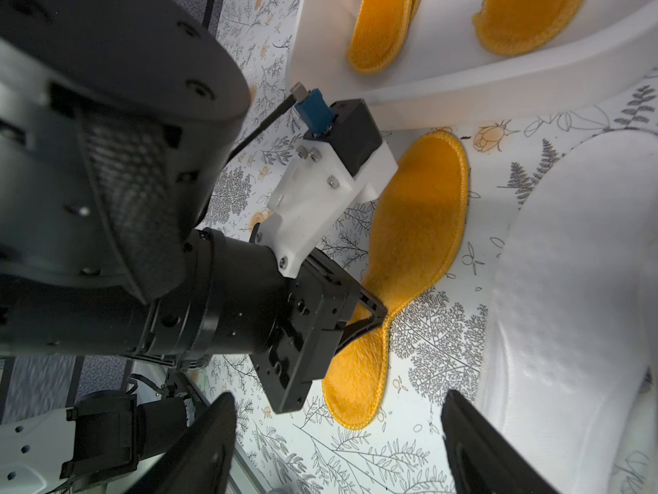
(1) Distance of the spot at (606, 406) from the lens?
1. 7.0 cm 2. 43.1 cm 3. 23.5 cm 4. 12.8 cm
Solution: 4.
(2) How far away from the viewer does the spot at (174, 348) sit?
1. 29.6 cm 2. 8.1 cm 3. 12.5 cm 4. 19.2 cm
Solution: 3.
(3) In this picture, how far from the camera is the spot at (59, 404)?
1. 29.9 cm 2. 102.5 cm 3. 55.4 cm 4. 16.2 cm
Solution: 3.
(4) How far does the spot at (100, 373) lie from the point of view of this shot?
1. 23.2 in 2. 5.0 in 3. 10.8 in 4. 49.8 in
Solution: 1.
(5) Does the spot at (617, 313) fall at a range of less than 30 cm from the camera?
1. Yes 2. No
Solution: 1.
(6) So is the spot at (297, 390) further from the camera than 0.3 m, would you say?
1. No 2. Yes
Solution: 1.
